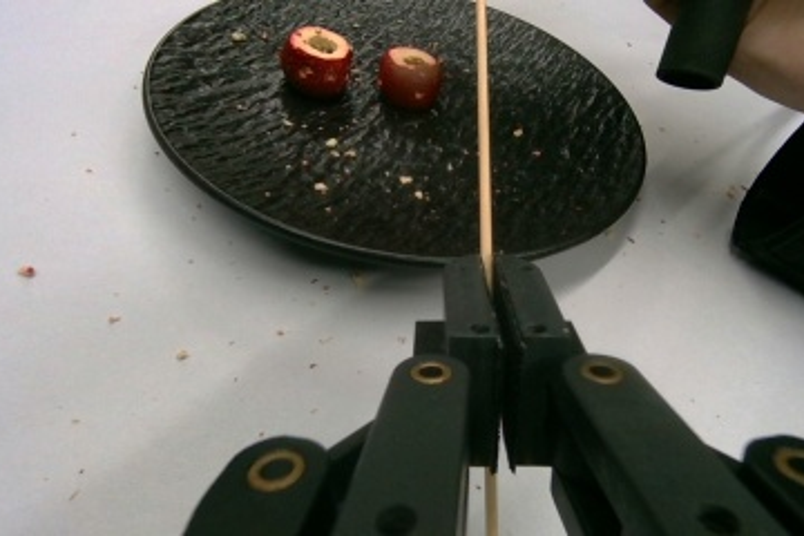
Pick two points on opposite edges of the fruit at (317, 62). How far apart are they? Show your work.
True size: about 2.8 cm
Opposite edges: (282, 62), (349, 62)
Size in pixels = 349 - 282 = 67 px
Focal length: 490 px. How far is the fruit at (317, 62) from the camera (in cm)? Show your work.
Distance from the camera = focal length * true size / size in pixels = 490 * 2.8 / 67 = 20.5 cm
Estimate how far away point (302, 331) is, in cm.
14.8
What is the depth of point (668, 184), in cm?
23.6
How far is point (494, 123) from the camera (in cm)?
22.6
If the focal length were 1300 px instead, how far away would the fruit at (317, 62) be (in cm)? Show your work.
Distance from the camera = focal length * true size / size in pixels = 1300 * 2.8 / 67 = 54.3 cm
